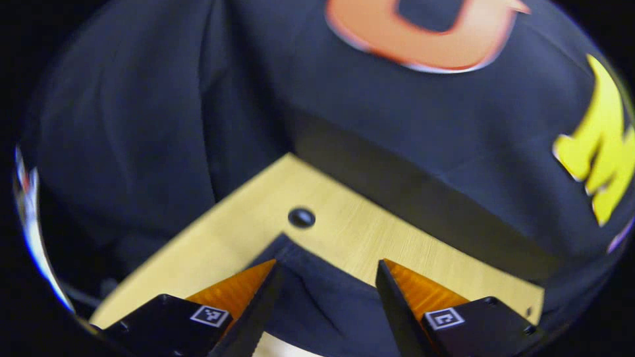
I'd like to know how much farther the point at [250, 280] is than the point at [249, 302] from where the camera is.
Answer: 0.026 meters
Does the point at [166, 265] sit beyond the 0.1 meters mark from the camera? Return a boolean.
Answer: true
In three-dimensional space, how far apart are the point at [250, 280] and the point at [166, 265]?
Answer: 0.318 meters
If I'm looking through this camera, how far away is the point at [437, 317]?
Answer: 0.056 meters
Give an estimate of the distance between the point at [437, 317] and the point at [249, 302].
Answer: 0.087 meters
